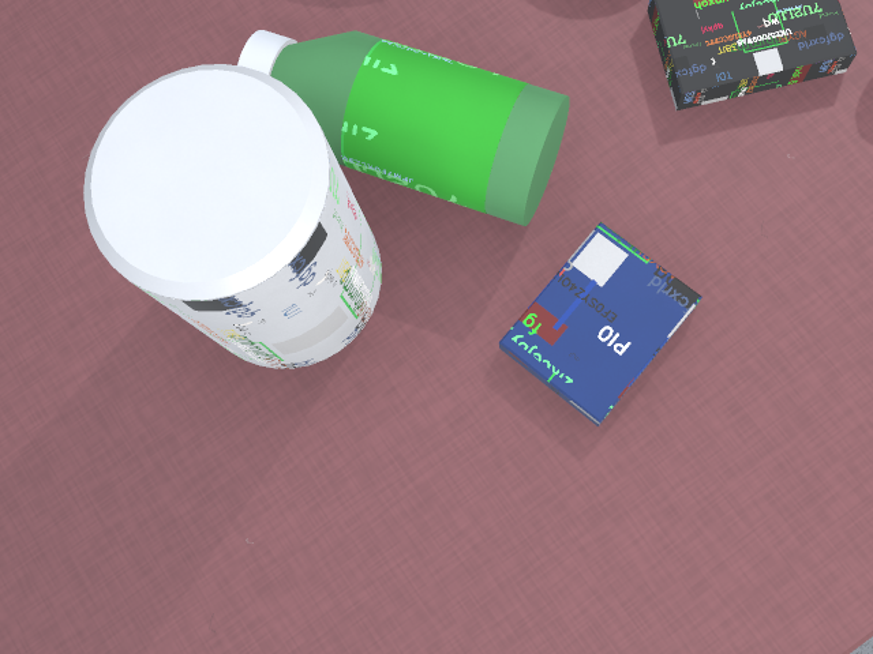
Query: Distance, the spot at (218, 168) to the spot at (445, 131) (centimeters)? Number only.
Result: 9.4
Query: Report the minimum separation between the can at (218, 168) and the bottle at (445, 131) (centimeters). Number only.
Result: 0.8
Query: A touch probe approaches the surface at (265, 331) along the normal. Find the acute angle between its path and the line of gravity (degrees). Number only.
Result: 90
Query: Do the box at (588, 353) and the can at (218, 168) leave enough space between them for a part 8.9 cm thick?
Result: No.
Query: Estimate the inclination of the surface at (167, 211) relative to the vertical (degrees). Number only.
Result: 90
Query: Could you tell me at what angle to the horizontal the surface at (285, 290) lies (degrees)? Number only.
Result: 90
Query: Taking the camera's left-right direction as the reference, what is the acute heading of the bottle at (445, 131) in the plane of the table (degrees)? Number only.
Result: 21
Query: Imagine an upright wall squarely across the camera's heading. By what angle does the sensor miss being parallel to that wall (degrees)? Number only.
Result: 75
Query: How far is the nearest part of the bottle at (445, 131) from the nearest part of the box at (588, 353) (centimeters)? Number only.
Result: 2.0
